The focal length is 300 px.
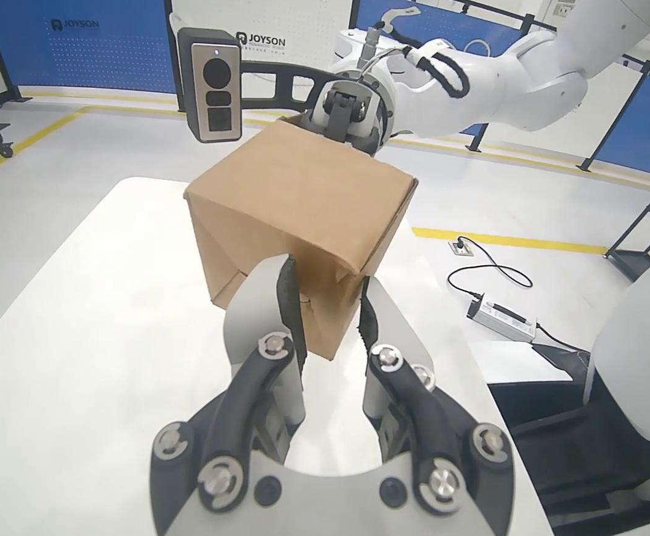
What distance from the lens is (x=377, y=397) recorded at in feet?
0.28

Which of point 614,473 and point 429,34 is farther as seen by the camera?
point 429,34

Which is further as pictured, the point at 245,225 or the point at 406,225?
the point at 406,225

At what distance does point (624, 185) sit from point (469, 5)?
244.8 centimetres

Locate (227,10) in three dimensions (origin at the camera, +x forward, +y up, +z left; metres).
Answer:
(2.234, 1.950, 0.740)

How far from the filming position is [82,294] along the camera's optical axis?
37.0 cm

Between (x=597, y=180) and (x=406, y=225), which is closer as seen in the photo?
(x=406, y=225)

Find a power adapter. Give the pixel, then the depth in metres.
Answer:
[502,316], 1.209 metres

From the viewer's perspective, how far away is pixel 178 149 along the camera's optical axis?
2116mm

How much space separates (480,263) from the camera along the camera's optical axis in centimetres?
159.6

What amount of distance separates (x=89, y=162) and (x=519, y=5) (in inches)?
186.81

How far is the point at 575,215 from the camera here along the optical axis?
2.21 metres

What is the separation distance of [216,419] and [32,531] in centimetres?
28.8

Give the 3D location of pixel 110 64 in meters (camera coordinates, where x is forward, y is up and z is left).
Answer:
(2.439, 1.704, 1.799)

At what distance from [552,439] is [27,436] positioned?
2.869 feet

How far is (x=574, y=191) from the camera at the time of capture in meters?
2.58

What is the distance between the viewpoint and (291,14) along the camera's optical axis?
226.7 cm

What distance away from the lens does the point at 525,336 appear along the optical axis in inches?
45.53
